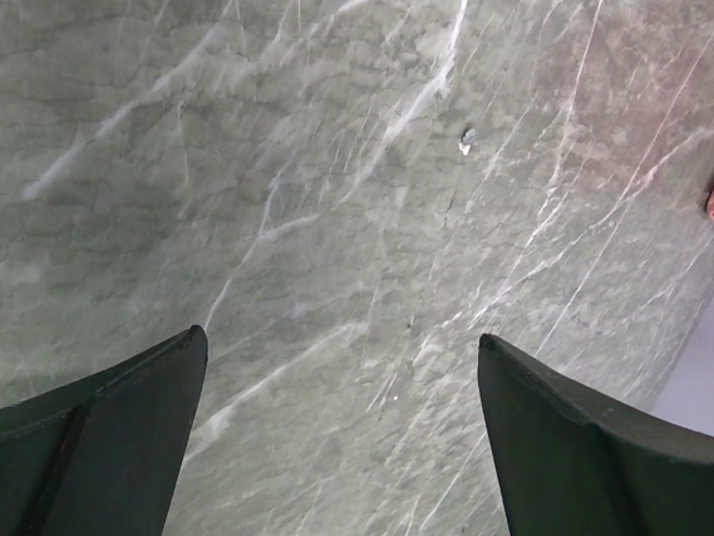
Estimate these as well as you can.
Q: Between point <360, 452> and point <461, 362>, how far is it? Answer in millimetres. No need to be exact.
A: 93
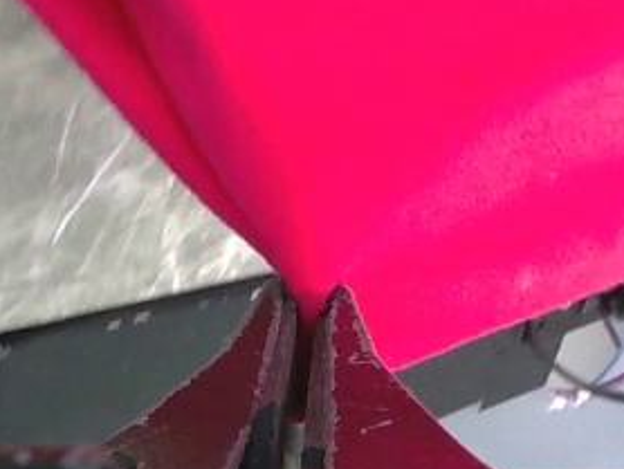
Q: Between point <315, 393> and point <613, 158>, how far is it? Answer in millimetres. No need to be exact.
A: 115
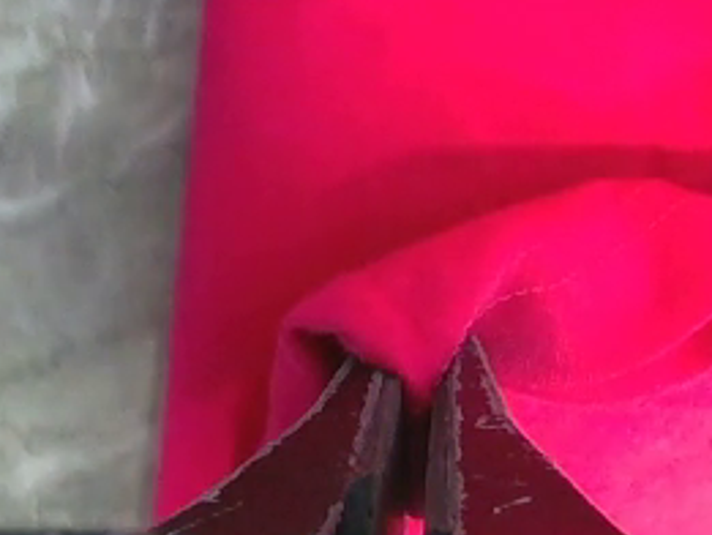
Q: Between point <246, 159> and point <549, 307>, how far is it? Answer in millimetres. No need to be exact.
A: 54
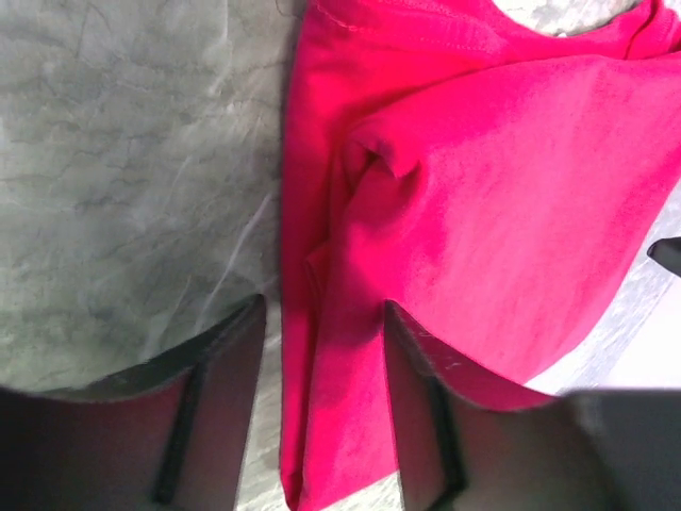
Q: Between point <491, 108> and point <154, 286>, how far is it? Answer in millimetres. No need to be exact.
A: 120
